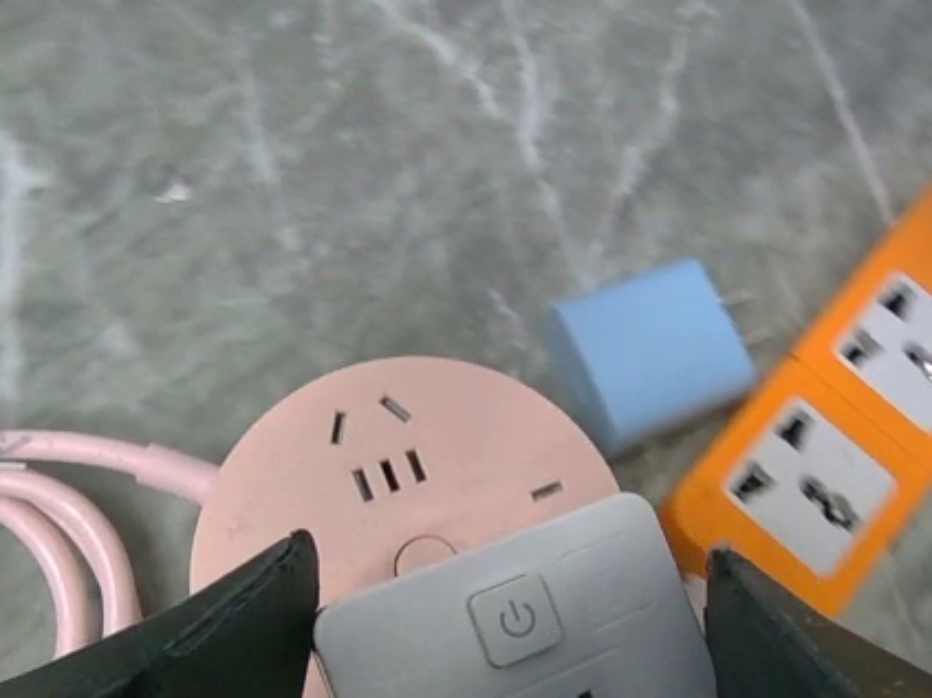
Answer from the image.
Which way along the image's horizontal axis does the orange power strip need to go to meet the blue plug? Reply with left or right.
left
The pink round socket doesn't move. Which way, right or left, does the blue plug need to travel in the image to reach it?
left
in the photo, does the pink round socket have to go down or up to get to the blue plug?
up
